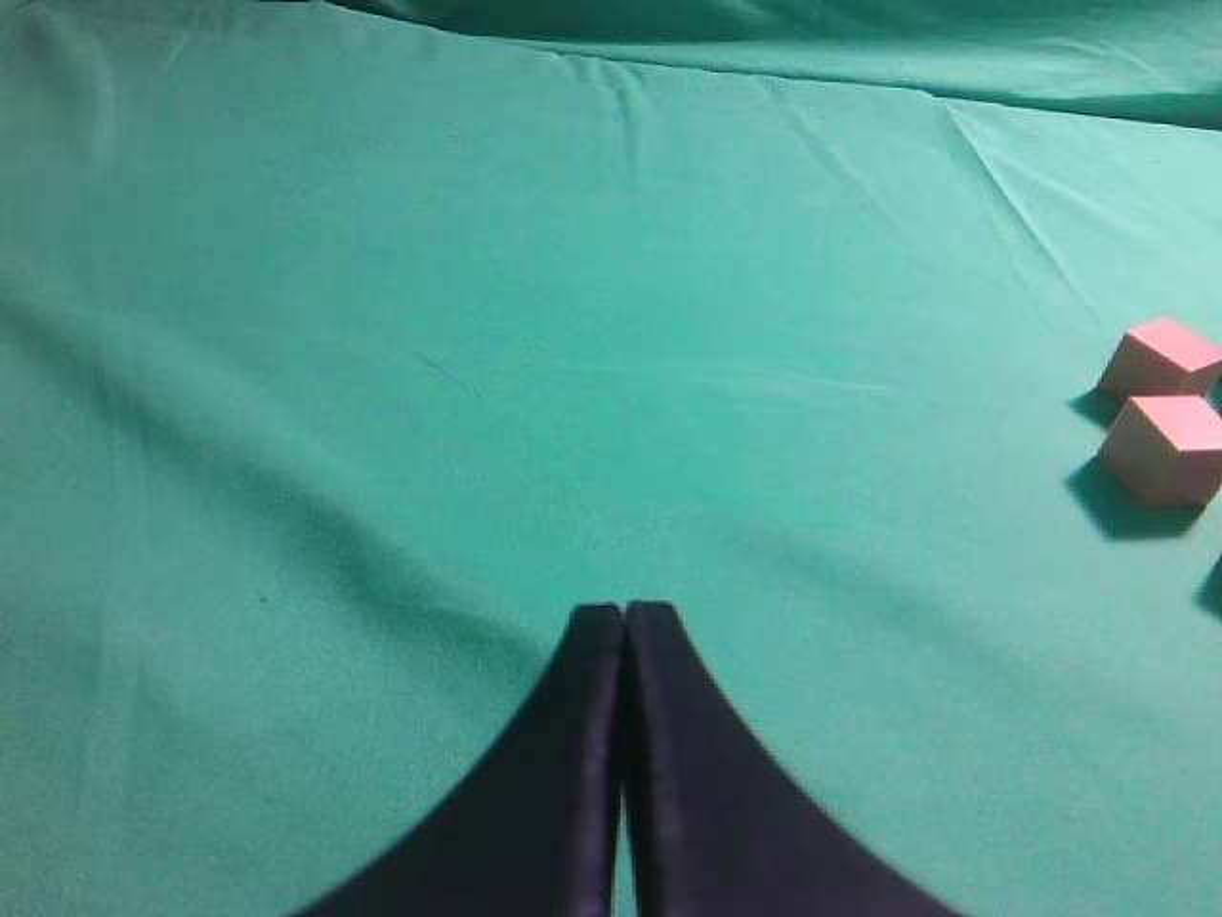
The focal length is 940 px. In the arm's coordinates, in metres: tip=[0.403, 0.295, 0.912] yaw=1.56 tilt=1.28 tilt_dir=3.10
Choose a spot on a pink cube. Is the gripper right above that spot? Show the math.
Pink cube: at (1165, 440)
Spot straight below the gripper: below the image
Gap right in the image ≈ 0.203 m
Gap up in the image ≈ 0.187 m
Image right, in the arm's axes = (cos(yaw), sin(yaw)) = (cos(1.56), sin(1.56)) = (0.011, 1.000)
Image up, in the arm's axes = (-sin(yaw), cos(yaw)) = (-1.000, 0.011)
Move = gap right × image right + gap up × image up = 0.203 × (0.011, 1.000) + 0.187 × (-1.000, 0.011) = (-0.185, 0.205) m
New position = tip + move = (0.403, 0.295) + (-0.185, 0.205) = (0.218, 0.500) m
Length of the move = √((-0.185)² + 0.205²) = 0.276 m
Lined up (within 0.02 m)? 0.276 ≥ 0.02, so no
